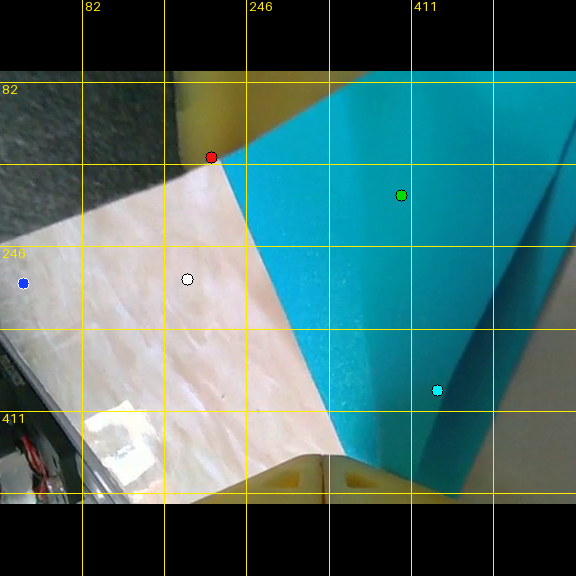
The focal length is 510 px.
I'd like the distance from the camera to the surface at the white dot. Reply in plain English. Relative to the camera, the surface at the white dot sits at a depth of 13.9 cm.
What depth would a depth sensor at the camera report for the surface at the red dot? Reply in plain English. The camera sees the surface at the red dot at a depth of 4.9 cm.
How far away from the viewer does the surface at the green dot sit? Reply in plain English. The surface at the green dot has a depth from the camera of 7.6 cm.
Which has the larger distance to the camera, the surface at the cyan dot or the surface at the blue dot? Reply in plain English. Of the surface at the cyan dot and the surface at the blue dot, the one with the larger depth is the surface at the blue dot.
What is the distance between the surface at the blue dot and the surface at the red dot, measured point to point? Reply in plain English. The distance of the surface at the blue dot from the surface at the red dot is about 27.5 cm.
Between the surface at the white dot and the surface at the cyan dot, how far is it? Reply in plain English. The vector from the surface at the cyan dot to the surface at the white dot has a length of 8.0 cm.
